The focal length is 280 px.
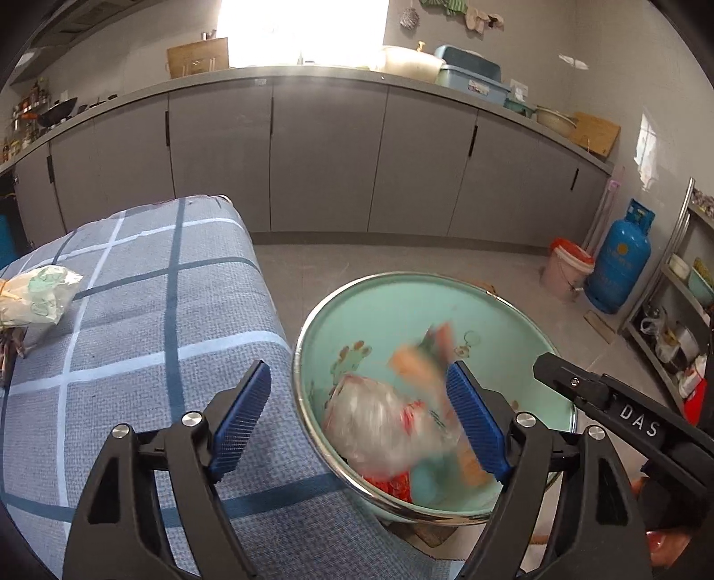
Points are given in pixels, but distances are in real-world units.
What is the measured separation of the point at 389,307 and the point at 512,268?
4.453 ft

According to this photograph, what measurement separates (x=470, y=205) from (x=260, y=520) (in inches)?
53.76

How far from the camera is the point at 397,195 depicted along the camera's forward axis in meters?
1.13

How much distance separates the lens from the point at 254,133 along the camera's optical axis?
852 millimetres

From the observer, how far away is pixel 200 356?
0.15 metres

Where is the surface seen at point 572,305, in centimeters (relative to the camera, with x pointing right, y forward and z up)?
(114.6, 114.2, -6.4)

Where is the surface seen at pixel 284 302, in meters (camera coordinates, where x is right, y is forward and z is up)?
(-0.255, 0.945, -0.031)

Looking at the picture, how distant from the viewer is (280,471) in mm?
108

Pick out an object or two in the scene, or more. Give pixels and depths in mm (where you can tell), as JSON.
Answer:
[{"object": "checked cloth", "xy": [147, 321], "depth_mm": 165}, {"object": "clear plastic wrapper", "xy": [384, 426]}, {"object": "mint-green basin", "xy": [527, 321], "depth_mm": 225}]

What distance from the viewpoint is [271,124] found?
0.85m

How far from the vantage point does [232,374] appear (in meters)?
0.15

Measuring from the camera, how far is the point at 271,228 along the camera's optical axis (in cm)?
112.5

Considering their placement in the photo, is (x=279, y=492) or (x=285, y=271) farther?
(x=285, y=271)

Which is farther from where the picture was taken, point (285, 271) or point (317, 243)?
point (317, 243)

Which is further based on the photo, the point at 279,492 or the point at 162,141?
the point at 162,141

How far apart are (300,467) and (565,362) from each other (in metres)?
0.16

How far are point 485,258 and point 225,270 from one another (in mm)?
1401

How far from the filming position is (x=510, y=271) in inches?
51.30
